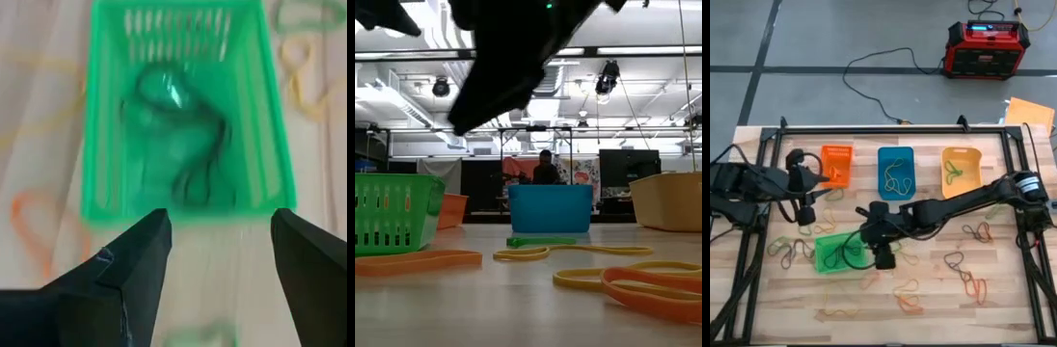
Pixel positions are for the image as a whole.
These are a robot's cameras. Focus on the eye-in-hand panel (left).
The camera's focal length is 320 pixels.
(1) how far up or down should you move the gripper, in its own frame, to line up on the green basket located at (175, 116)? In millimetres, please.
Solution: Approximately 10 mm up.
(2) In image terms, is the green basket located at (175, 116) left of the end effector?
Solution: yes
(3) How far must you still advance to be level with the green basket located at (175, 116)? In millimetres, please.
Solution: Estimated 142 mm.
